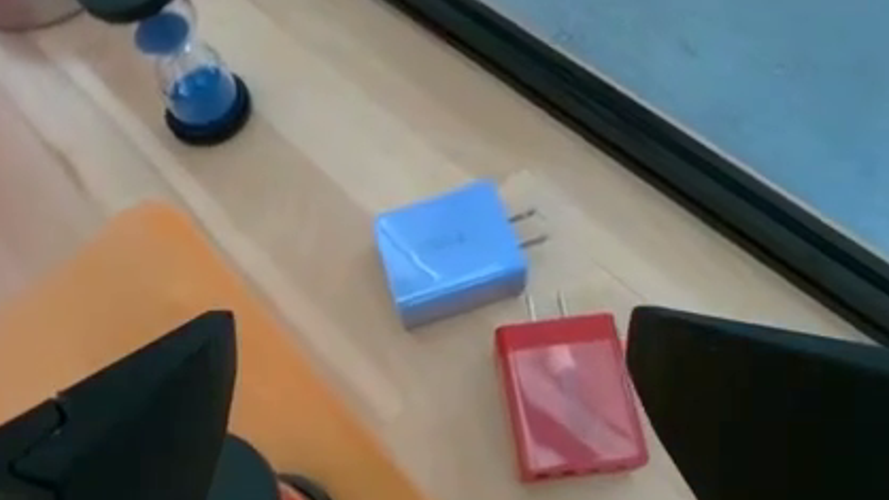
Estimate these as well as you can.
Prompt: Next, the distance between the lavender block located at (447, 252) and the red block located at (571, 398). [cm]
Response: 7.4 cm

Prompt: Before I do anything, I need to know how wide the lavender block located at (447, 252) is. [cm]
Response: 5.6 cm

